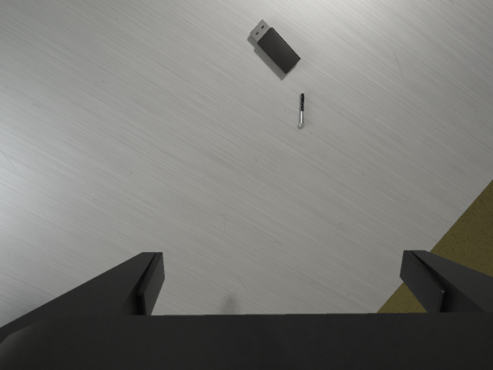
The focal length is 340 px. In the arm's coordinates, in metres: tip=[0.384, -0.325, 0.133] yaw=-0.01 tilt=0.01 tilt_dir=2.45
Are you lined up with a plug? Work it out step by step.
Plug: at (275, 46)
Going straight down, the gripper lands at: (258, 142)
Offset right in the picture ~ 0.012 m
Offset up in the picture ~ 0.077 m
Picture right, in the arm's axes = (cos(yaw), sin(yaw)) = (cos(-0.01), sin(-0.01)) = (1.000, -0.010)
Picture up, in the arm's axes = (-sin(yaw), cos(yaw)) = (0.010, 1.000)
Move = offset right * picture right + offset up * picture up = 0.012 * (1.000, -0.010) + 0.077 * (0.010, 1.000) = (0.013, 0.077) m
Target = tip + move = (0.384, -0.325) + (0.013, 0.077) = (0.397, -0.248) m
Length of the move = sqrt(0.013**2 + 0.077**2) = 0.078 m
Lined up (within 0.02 m)? 0.078 >= 0.02, so no
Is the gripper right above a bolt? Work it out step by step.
Bolt: at (302, 112)
Going straight down, the gripper lands at: (258, 142)
Offset right in the picture ~ 0.037 m
Offset up in the picture ~ 0.026 m
Picture right, in the arm's axes = (cos(yaw), sin(yaw)) = (cos(-0.01), sin(-0.01)) = (1.000, -0.010)
Picture up, in the arm's axes = (-sin(yaw), cos(yaw)) = (0.010, 1.000)
Move = offset right * picture right + offset up * picture up = 0.037 * (1.000, -0.010) + 0.026 * (0.010, 1.000) = (0.037, 0.026) m
Target = tip + move = (0.384, -0.325) + (0.037, 0.026) = (0.421, -0.299) m
Length of the move = sqrt(0.037**2 + 0.026**2) = 0.045 m
Lined up (within 0.02 m)? 0.045 >= 0.02, so no
